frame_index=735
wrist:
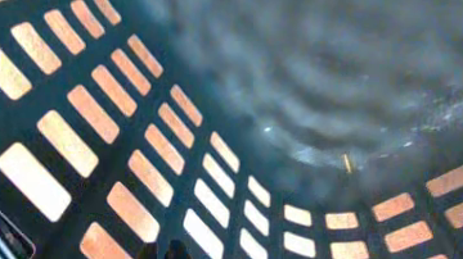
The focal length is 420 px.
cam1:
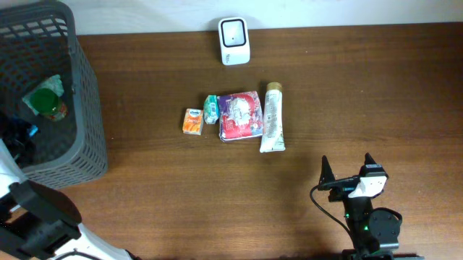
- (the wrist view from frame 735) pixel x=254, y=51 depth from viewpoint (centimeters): 24.8
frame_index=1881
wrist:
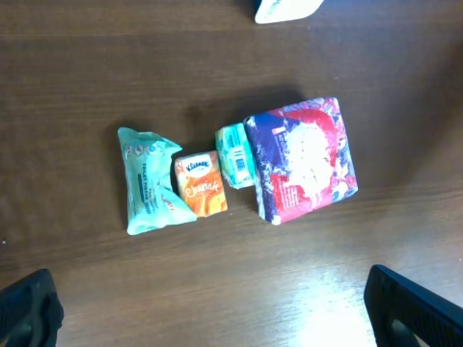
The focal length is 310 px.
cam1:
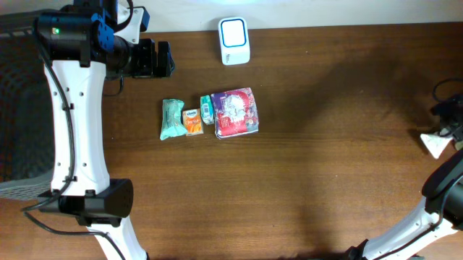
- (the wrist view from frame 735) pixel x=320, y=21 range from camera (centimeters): 23.8
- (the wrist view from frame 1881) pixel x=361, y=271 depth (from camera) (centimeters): 47.4
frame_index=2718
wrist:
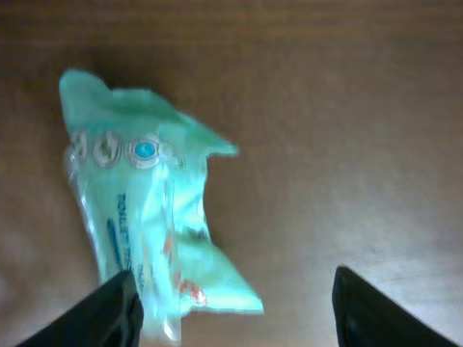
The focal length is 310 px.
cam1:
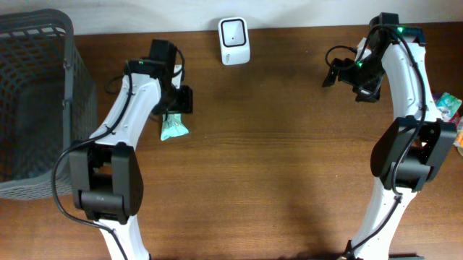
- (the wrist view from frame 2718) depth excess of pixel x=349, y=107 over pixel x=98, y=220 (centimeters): 3.6
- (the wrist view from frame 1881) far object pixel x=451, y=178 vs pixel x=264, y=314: pixel x=451, y=178
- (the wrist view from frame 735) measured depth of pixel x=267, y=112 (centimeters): 26.2
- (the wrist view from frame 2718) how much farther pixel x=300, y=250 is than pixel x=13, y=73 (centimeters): 3.6
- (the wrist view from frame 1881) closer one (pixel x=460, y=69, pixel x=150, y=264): pixel x=150, y=264
